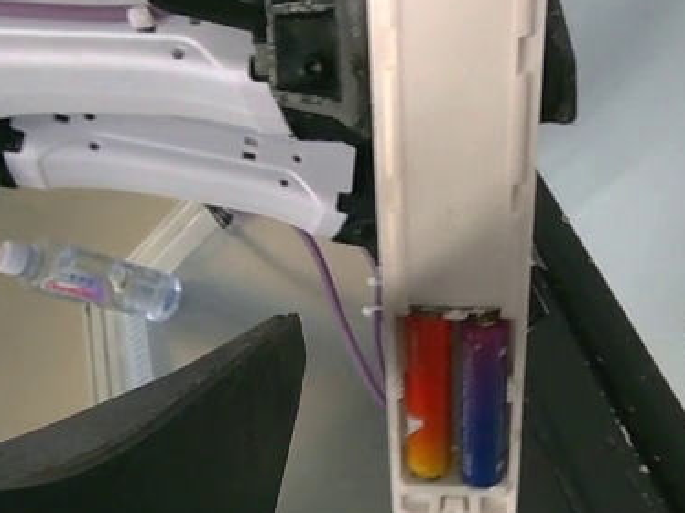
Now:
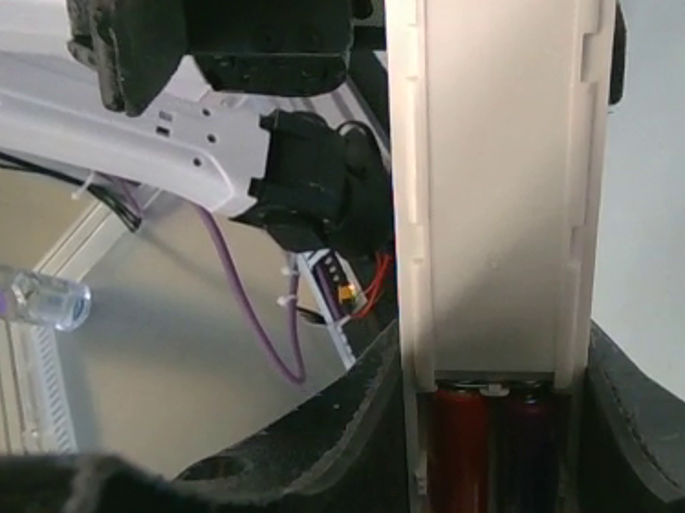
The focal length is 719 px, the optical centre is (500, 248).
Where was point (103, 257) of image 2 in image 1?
[194, 251]
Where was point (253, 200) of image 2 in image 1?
[344, 216]
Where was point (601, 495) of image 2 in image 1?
on the gripper
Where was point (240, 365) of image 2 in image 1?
[322, 371]
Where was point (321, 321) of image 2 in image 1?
hidden
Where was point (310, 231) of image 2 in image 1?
hidden
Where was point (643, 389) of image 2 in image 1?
on the gripper
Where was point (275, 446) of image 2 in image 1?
on the gripper
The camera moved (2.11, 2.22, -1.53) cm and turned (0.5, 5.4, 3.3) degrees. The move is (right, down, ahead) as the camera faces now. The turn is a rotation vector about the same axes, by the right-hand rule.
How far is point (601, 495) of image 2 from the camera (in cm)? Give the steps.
Same point in image 1: it moves with the camera, so can't triangulate
Depth by eye ≈ 10.1 cm
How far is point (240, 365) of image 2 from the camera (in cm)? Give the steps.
Same point in image 1: (322, 371)
Lens distortion: small
Without the rotation = (322, 371) rotated by (-0.5, -5.4, -3.3) degrees = (256, 393)
Disparity in y = 393 - 365 = 28 px
Pixels from centre = 393 - 248 = 145 px
Depth = (focal length * move down - pixels from centre * move ahead) / disparity = (719 * 2.22 - 145 * (-1.53)) / 28 = (1596.18 - (-221.85)) / 28 = 1818.03 / 28 = 64.9 cm
